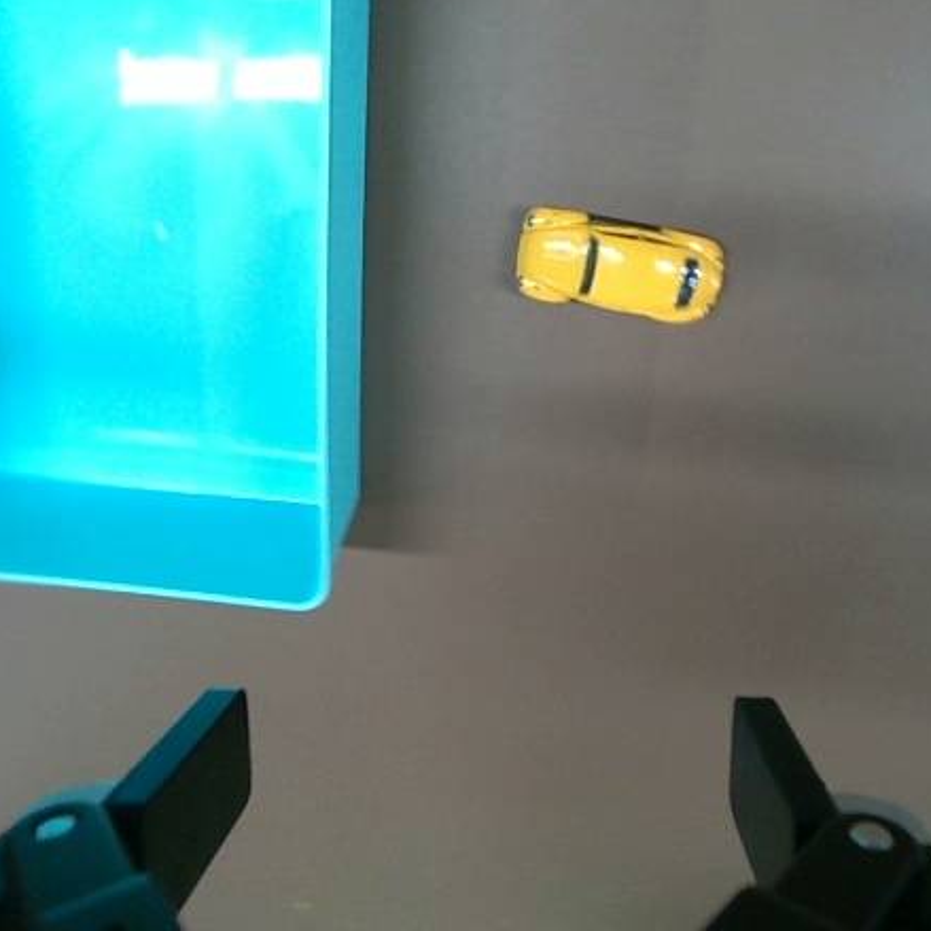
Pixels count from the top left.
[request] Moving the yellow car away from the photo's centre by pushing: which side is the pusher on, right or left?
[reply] left
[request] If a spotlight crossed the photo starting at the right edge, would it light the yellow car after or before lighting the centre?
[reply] before
